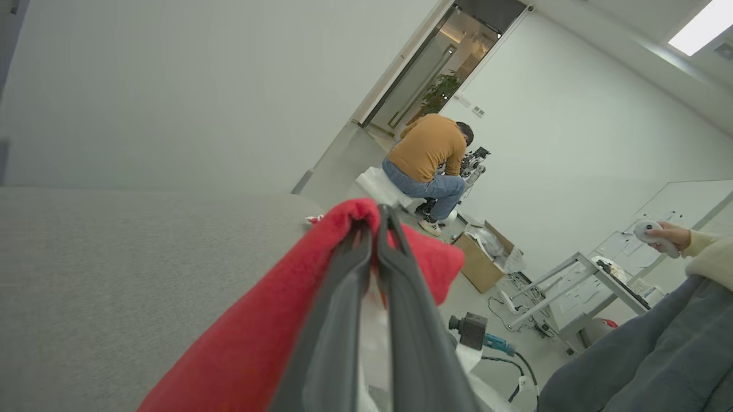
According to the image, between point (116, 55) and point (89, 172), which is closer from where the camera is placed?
point (116, 55)

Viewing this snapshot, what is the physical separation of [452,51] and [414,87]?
0.66 metres

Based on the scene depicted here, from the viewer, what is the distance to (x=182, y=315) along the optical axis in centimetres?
33.2

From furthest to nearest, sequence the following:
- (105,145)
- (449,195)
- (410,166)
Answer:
(449,195), (410,166), (105,145)

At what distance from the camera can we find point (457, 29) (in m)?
3.66

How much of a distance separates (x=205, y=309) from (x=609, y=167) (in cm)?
378.2

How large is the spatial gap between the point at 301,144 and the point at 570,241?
3.26 metres

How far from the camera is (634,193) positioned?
9.180 feet

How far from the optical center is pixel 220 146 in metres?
0.86

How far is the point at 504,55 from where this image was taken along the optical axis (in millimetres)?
3234

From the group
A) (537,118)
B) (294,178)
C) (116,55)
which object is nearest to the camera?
(116,55)

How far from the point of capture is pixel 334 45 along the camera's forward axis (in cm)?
88.9

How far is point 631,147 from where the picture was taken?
2.79 m

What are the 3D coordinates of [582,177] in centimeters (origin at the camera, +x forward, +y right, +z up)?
(298.2, 234.6, 20.5)

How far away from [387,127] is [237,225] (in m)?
3.94

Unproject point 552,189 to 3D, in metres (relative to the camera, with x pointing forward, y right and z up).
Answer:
(3.099, 2.086, 0.076)

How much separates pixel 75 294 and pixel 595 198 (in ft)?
12.63

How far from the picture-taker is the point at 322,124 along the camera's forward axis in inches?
45.15

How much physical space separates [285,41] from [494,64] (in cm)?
327.6

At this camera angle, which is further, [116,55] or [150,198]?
[116,55]

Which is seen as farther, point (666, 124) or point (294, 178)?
point (666, 124)

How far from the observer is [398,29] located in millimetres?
1036

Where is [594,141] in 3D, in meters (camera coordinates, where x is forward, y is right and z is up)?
(2.919, 2.444, 0.596)
